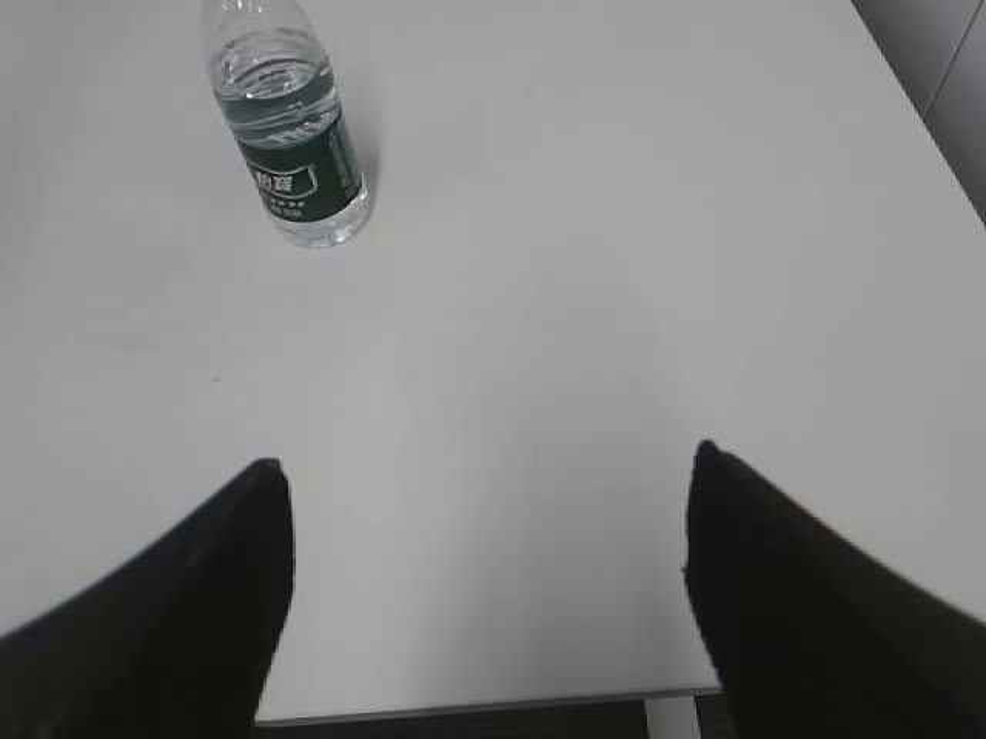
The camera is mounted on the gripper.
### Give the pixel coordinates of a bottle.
(290, 130)

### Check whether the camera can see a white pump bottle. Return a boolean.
False

